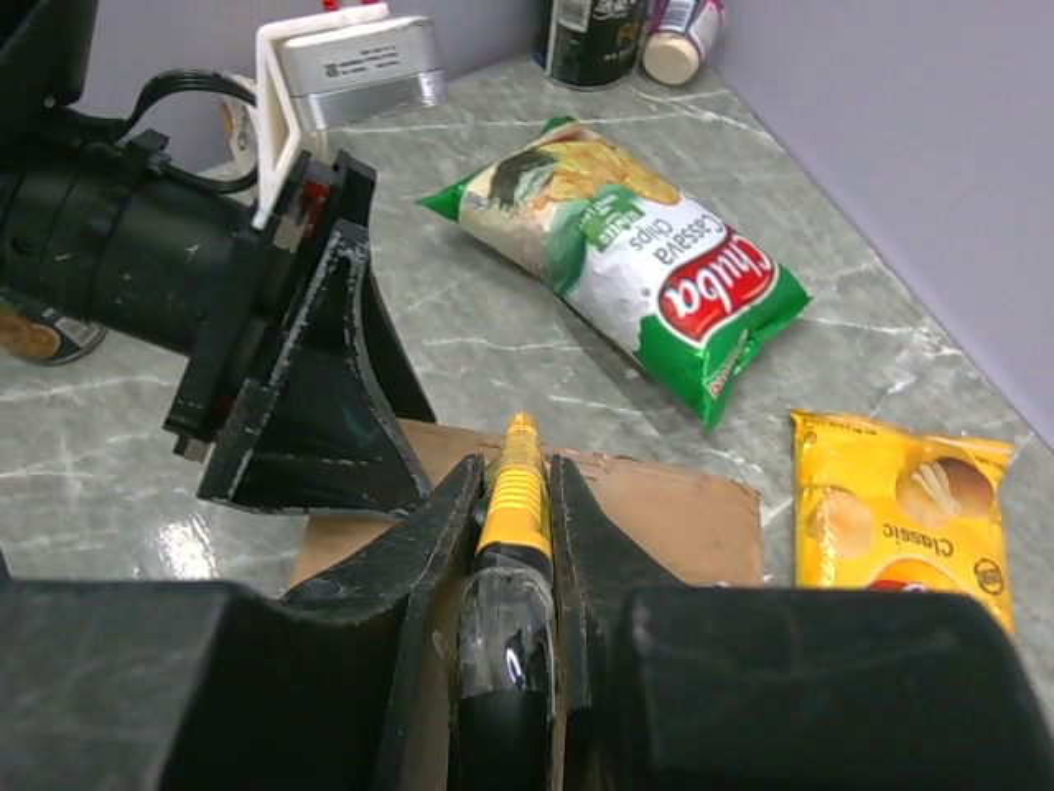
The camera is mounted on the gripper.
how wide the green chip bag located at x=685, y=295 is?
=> 5 in wide.
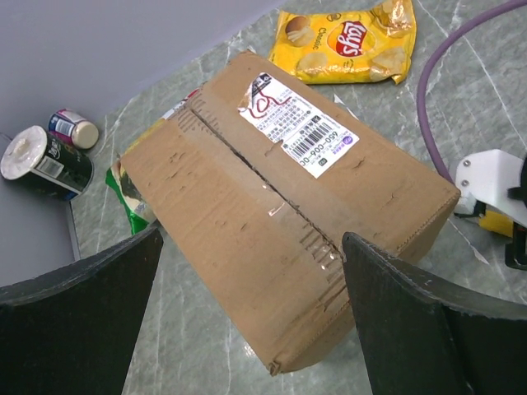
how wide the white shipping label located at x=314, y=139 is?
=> 2 in wide.
